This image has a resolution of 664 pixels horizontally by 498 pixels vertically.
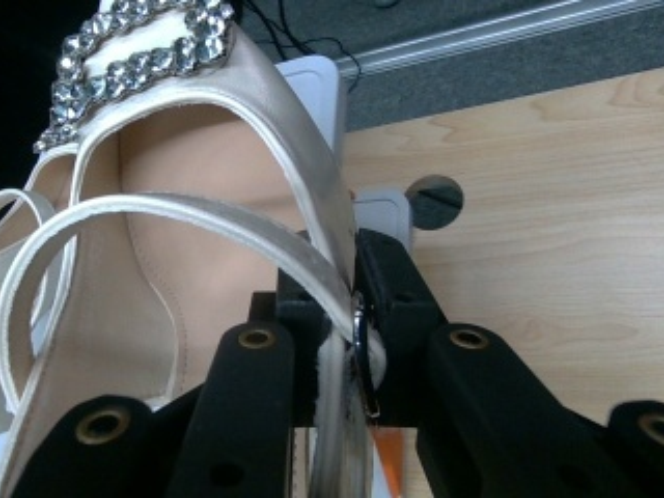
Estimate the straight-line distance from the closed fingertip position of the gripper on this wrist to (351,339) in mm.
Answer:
30

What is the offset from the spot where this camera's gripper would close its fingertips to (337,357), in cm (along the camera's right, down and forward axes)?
(0.2, 1.4, -2.8)

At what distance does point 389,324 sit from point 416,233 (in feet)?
0.99

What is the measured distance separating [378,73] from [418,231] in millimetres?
987

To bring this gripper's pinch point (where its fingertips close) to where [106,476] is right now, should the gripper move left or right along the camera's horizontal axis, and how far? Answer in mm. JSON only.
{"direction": "left", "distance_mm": 25}

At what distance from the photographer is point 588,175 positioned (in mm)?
341

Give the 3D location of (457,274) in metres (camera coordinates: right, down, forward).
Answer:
(0.094, 0.020, 0.351)

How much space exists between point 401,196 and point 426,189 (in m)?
0.02

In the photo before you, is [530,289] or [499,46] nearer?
[530,289]

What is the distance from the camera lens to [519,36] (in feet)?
3.67

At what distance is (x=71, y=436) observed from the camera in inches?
2.15

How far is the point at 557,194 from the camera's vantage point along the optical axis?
34.5 cm

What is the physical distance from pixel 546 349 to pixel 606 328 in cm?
3.8

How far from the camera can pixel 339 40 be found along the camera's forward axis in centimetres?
134.4

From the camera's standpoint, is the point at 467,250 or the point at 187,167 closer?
the point at 187,167

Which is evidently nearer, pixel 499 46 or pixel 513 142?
pixel 513 142

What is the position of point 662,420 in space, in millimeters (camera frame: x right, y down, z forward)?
(42, 22, 62)

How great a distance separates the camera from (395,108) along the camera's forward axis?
3.869 ft

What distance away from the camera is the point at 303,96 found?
0.790 feet

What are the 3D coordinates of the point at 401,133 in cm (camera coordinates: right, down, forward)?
(6.2, -10.4, 41.4)

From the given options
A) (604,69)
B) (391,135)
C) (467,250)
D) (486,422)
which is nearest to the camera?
(486,422)

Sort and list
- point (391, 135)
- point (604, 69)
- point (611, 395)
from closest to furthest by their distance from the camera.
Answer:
1. point (611, 395)
2. point (391, 135)
3. point (604, 69)

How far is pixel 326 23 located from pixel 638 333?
1.34 m

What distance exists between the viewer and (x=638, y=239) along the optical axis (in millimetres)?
315

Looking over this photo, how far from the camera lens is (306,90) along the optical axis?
0.24 m

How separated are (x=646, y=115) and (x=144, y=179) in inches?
13.79

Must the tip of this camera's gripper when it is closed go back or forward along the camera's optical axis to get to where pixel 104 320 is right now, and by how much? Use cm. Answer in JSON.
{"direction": "forward", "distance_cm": 4.4}
